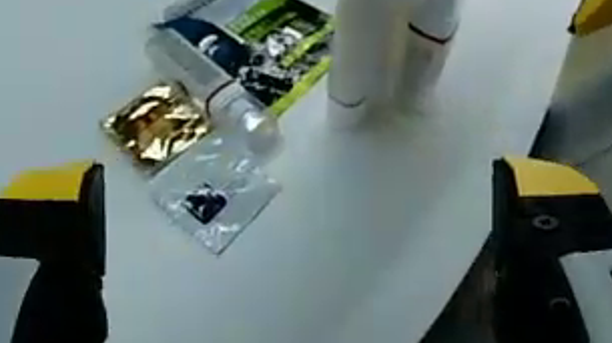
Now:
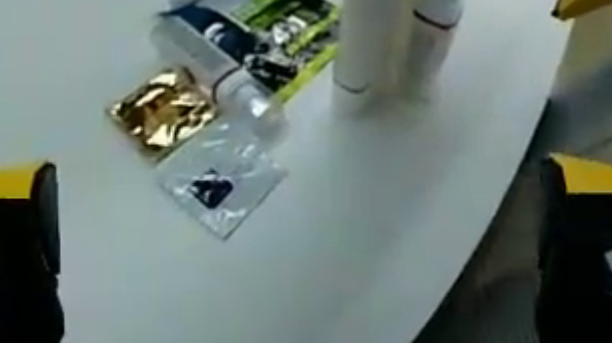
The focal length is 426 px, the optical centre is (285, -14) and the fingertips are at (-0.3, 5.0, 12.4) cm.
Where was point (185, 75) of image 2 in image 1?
[179, 88]
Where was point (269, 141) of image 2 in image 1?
[264, 155]
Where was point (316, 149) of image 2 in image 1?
[310, 163]
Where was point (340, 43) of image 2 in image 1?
[334, 56]
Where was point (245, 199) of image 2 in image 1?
[239, 214]
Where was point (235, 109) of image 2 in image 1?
[229, 123]
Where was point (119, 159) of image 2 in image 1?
[114, 173]
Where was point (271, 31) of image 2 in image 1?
[266, 42]
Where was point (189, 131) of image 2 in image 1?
[183, 145]
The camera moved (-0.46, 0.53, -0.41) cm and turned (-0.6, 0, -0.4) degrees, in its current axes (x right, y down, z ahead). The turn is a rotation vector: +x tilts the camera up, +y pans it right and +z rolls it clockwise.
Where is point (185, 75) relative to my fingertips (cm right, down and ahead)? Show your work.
Same point in image 1: (179, 88)
Lens distortion: small
With the camera's turn undone = (179, 88) rotated by (0.6, 0, 0.4) degrees = (179, 83)
Disparity in y = 83 - 75 = 8 px, too small to triangulate
Depth ≈ 31.1 cm
Right of the camera ≈ -7.6 cm
Down from the camera ≈ 6.7 cm
Offset = (right, down, depth) - fingertips = (-7.6, 6.7, 31.1) - (-0.3, 5.0, 12.4) = (-7.3, 1.7, 18.7) cm
Would the fingertips close on that exact spot? no
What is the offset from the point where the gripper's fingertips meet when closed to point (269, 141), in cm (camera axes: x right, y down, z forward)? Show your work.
Same point in image 1: (264, 155)
Lens distortion: small
With the camera's turn undone = (264, 155) rotated by (0.6, 0, 0.4) degrees = (263, 150)
Disparity in y = 150 - 141 = 9 px, too small to triangulate
Depth ≈ 27.8 cm
Right of the camera ≈ -1.1 cm
Down from the camera ≈ 10.6 cm
Offset = (right, down, depth) - fingertips = (-1.1, 10.6, 27.8) - (-0.3, 5.0, 12.4) = (-0.8, 5.6, 15.4) cm
Would the fingertips close on that exact spot? no
